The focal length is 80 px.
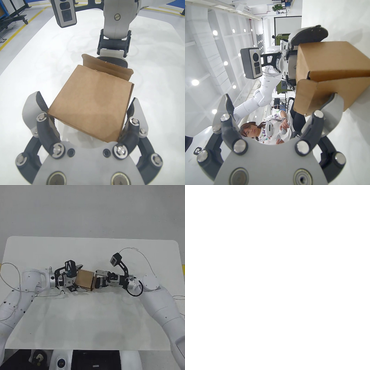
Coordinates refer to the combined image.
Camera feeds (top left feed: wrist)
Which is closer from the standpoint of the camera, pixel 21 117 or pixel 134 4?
pixel 134 4

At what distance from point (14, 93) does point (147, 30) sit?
0.509m

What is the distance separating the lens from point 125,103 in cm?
9.9

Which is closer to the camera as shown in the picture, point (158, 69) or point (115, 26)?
point (115, 26)

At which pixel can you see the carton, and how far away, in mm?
(93,103), 94 mm

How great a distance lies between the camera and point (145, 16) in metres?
1.751

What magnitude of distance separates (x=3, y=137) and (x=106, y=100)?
0.673 feet

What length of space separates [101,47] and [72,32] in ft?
0.811

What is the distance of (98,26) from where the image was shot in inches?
13.25

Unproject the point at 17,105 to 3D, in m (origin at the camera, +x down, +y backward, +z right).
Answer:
(0.028, -0.171, -0.164)

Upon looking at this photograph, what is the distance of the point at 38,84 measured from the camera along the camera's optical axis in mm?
198

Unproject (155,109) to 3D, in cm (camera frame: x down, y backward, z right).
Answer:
(3.7, -17.6, 13.4)

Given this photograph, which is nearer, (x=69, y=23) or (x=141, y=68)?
(x=69, y=23)

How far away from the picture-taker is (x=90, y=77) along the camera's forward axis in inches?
4.38

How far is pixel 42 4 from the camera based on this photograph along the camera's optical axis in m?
2.274

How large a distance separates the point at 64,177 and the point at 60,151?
15 mm

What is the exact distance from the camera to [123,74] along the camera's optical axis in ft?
0.392

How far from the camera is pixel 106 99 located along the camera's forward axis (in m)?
0.098
